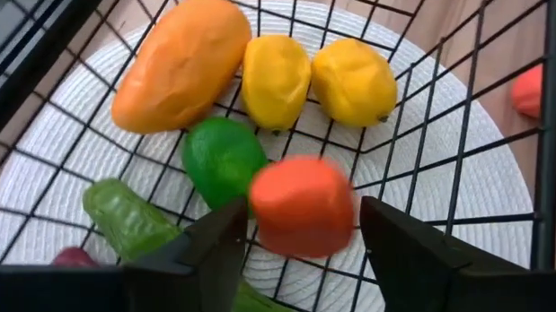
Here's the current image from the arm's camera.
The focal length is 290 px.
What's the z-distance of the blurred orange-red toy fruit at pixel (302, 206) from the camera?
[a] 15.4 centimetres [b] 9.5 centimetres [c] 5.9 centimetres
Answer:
b
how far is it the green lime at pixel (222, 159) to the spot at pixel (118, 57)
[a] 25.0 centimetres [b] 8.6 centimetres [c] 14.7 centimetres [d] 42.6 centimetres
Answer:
c
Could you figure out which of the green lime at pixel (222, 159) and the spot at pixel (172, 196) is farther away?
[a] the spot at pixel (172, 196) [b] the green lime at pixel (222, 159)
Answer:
a
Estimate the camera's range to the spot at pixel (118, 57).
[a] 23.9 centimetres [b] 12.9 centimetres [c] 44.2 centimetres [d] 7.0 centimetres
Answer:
a
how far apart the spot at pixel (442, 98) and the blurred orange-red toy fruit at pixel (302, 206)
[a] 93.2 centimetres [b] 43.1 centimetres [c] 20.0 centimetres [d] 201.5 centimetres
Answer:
c
